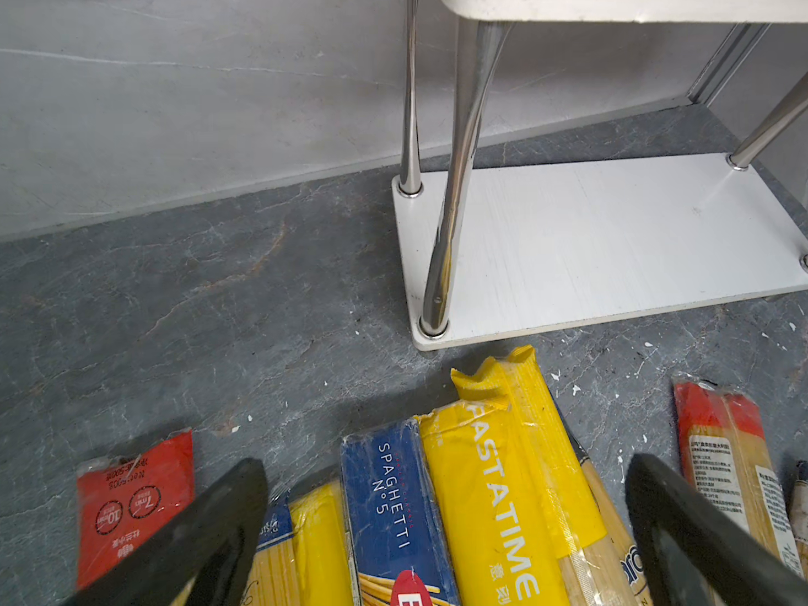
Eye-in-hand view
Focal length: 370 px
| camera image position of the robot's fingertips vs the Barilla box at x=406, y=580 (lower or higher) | higher |
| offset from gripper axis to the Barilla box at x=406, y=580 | 2.7 centimeters to the left / 20.9 centimeters down |
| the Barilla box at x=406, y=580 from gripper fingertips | 22.5 centimeters |
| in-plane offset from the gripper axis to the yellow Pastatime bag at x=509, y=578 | 4.5 centimeters to the right / 21.2 centimeters down |
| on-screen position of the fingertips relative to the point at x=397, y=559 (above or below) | above |
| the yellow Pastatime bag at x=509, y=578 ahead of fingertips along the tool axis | 8.0 centimeters |
